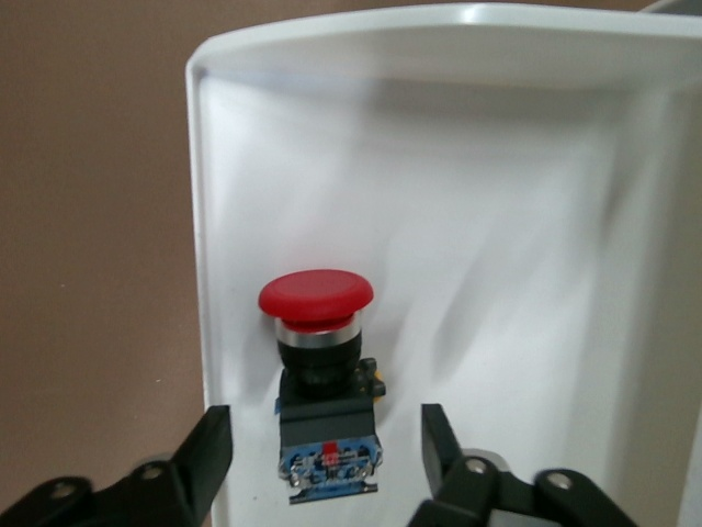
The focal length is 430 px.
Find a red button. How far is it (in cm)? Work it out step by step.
Pixel: (318, 296)
Endpoints: (259, 299), (371, 299)
Size in the image = 371 - 259 = 112 px
Real size ~ 3.6 cm
Distance = focal length * real size / size in the image = 430 * 3.6 / 112 = 13.8 cm
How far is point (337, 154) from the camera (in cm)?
14.7
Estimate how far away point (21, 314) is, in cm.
30.0
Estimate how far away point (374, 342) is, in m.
0.167
